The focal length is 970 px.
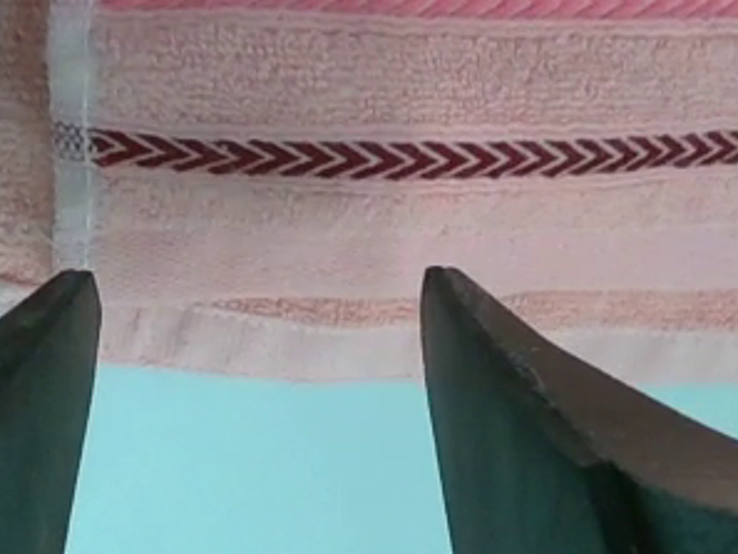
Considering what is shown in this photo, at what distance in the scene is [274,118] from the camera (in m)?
0.17

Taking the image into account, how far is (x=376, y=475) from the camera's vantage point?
0.23 m

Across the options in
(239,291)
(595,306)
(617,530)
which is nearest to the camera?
(617,530)

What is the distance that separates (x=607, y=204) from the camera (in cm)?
20.6

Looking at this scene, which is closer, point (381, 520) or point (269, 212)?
point (269, 212)

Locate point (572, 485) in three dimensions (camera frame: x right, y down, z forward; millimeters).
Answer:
(16, 16, 82)

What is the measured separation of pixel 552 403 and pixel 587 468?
1.7 centimetres

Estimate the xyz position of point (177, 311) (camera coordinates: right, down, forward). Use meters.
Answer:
(-0.037, 0.007, 0.187)

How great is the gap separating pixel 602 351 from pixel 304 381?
6.9 centimetres

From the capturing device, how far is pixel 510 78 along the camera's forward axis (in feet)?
0.60

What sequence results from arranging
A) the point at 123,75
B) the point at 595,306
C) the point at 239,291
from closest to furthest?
the point at 123,75 → the point at 239,291 → the point at 595,306

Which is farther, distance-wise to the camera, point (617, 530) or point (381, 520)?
point (381, 520)

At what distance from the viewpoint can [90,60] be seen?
15.7cm

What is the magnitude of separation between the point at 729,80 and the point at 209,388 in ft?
0.40

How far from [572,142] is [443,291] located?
0.07 metres

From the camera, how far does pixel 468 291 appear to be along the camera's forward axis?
13.5 centimetres

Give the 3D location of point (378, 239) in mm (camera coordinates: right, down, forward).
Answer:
(2, -8, 192)

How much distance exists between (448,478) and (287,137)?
0.07 meters

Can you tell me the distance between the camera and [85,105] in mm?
160

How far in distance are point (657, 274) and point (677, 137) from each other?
33mm

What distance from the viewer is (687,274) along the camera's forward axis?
223 mm

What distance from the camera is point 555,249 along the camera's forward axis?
8.18 inches

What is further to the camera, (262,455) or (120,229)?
(262,455)
